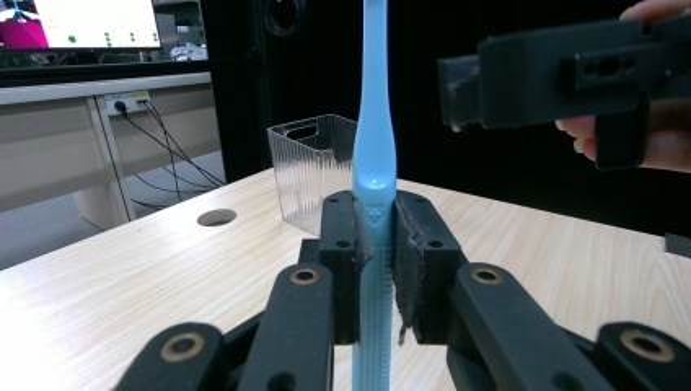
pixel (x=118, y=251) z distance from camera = 378 millimeters
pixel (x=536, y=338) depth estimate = 47 millimeters
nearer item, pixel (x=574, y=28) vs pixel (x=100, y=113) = pixel (x=574, y=28)
